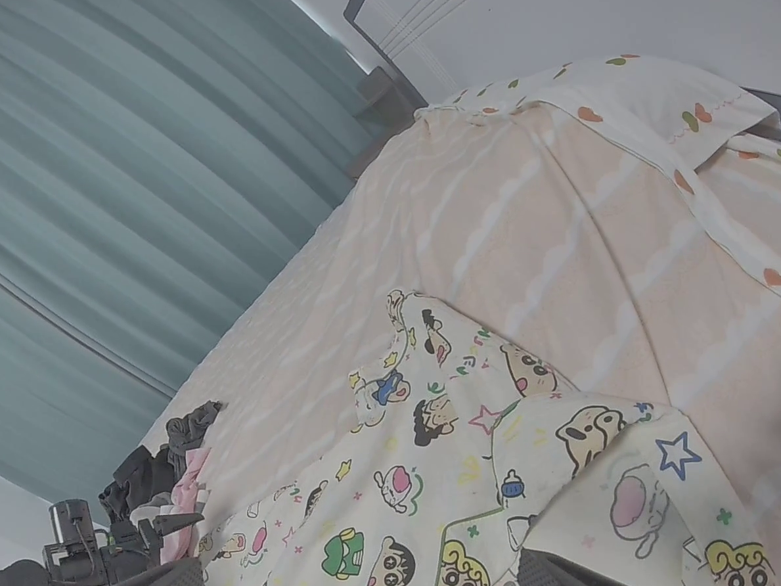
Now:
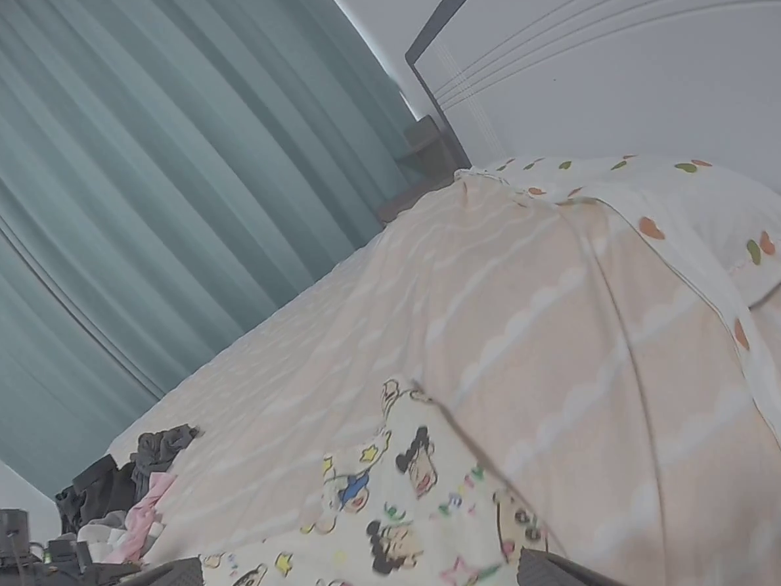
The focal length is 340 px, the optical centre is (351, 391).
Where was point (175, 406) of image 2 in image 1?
[192, 393]
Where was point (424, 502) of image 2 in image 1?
[445, 368]
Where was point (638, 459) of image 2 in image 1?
[613, 290]
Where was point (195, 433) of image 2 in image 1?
[219, 406]
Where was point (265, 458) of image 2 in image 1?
[293, 400]
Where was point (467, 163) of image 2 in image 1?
[424, 102]
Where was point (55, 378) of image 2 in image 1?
[69, 399]
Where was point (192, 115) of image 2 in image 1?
[148, 115]
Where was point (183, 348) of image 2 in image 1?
[186, 341]
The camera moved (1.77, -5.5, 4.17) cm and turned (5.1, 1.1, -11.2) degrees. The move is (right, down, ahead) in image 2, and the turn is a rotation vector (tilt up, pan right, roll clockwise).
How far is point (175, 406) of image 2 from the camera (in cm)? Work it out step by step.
In image 1: (192, 393)
Lens distortion: too large to triangulate
Estimated depth ≈ 110.5 cm
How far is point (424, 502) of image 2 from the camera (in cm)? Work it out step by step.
In image 1: (445, 368)
Lens distortion: small
Corrected for the turn = (445, 368) rotated by (-5.1, -1.1, 11.2) degrees = (438, 416)
Shift in y = 416 - 502 = -86 px
Pixels from centre = 416 - 391 = 25 px
Depth = (focal length × move down - pixels from centre × move ahead) / shift = (340 × (-5.5) - 25 × 4.17) / (-86) = (-1870 - 104.25) / (-86) = -1974.25 / (-86) = 23.0 cm
